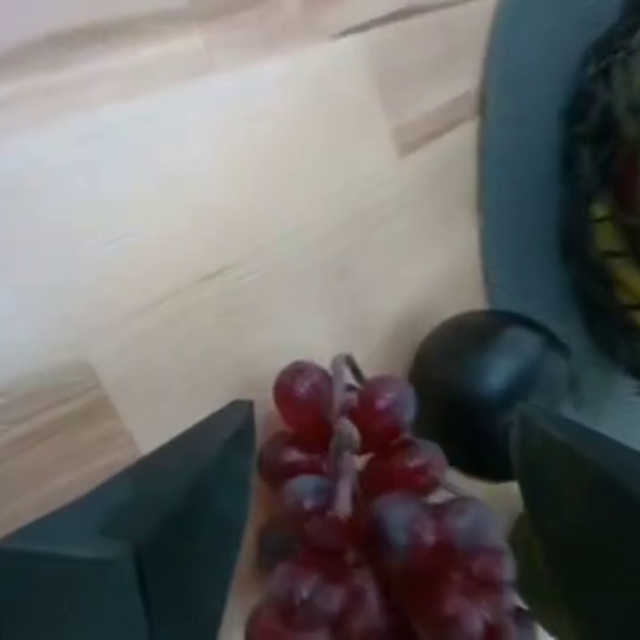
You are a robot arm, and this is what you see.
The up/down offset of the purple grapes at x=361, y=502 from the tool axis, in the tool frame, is 3.2cm down.
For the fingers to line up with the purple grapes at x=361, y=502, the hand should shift 0.3cm left.
